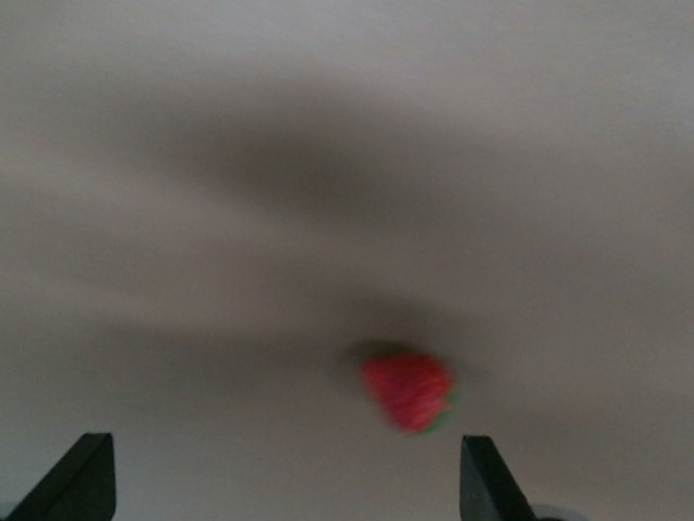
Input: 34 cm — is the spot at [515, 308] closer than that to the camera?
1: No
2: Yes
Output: 2
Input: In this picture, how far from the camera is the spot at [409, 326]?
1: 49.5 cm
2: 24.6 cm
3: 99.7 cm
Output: 2
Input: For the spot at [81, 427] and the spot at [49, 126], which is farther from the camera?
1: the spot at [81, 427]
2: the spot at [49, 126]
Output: 1
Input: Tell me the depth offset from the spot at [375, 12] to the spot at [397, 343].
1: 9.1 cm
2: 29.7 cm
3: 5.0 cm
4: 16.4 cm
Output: 3
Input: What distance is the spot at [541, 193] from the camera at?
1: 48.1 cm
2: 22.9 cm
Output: 2
